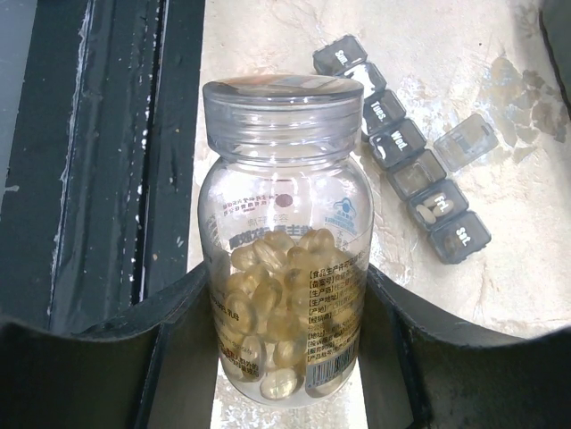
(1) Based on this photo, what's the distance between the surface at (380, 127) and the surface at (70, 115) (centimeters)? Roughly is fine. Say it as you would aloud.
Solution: Twenty-six centimetres
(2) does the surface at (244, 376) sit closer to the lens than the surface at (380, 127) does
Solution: Yes
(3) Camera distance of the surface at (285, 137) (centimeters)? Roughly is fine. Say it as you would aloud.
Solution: Eight centimetres
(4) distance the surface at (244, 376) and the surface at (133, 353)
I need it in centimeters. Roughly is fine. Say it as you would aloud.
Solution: Six centimetres
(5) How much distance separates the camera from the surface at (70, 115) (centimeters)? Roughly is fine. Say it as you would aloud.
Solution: Twenty-nine centimetres
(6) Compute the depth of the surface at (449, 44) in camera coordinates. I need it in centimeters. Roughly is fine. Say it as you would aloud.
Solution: Thirty-one centimetres
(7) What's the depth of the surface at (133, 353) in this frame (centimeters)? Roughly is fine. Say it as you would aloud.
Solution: Six centimetres
